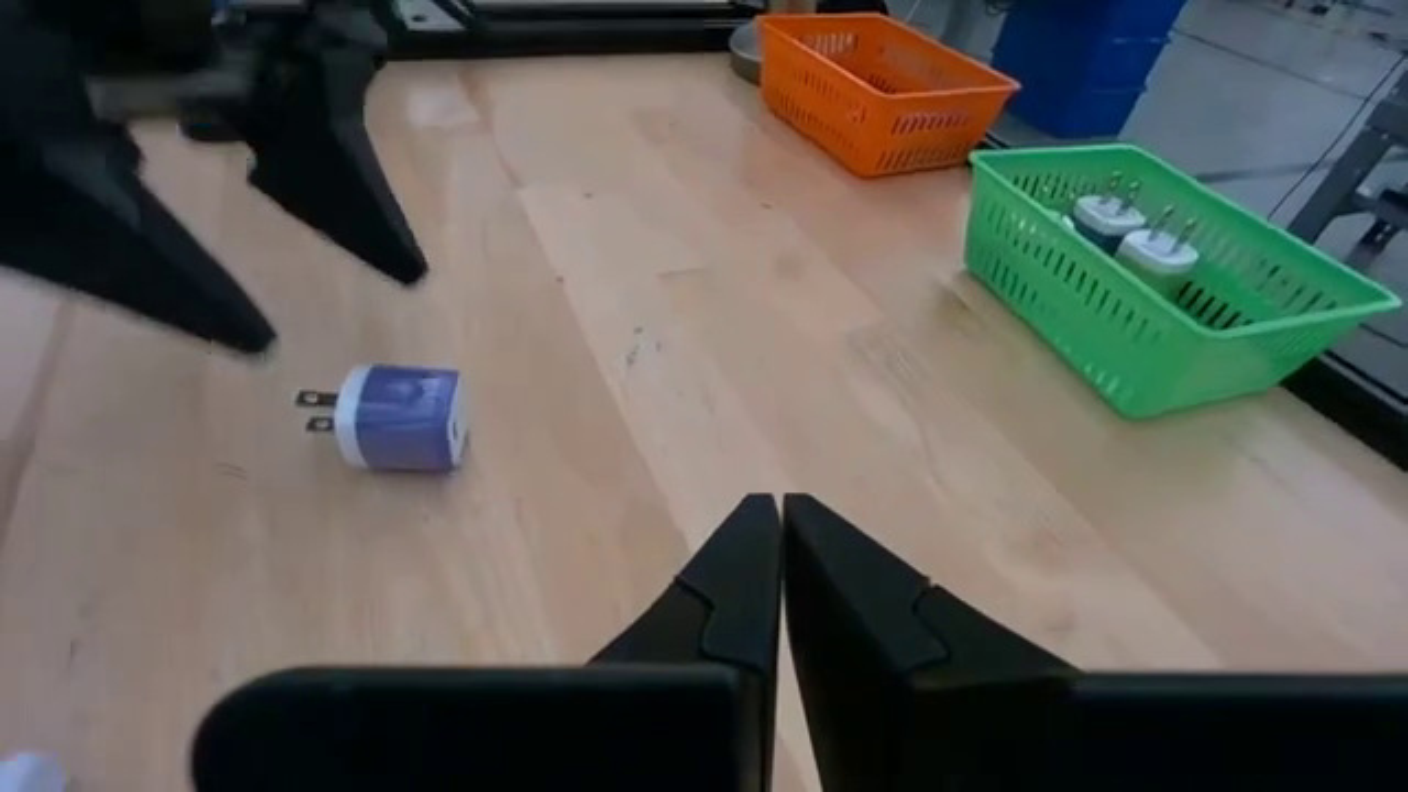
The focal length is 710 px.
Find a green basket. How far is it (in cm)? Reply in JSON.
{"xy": [1272, 298], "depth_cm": 32.5}
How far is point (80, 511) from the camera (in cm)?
21.6
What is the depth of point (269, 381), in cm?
26.5
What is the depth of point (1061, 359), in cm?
32.9
